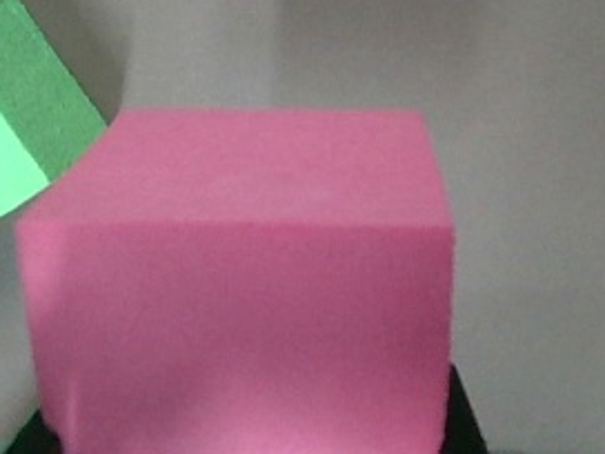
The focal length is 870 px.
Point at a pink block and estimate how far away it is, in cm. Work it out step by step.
Pixel: (236, 272)
Endpoints: (34, 352), (448, 352)
Size in pixels = 448 − 34 = 414 px
Actual size ≈ 5.8 cm
Depth = focal length × actual size / size in pixels = 870 × 5.8 / 414 = 12.2 cm
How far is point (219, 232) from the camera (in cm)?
11.7
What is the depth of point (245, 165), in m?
0.141
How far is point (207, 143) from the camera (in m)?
0.153
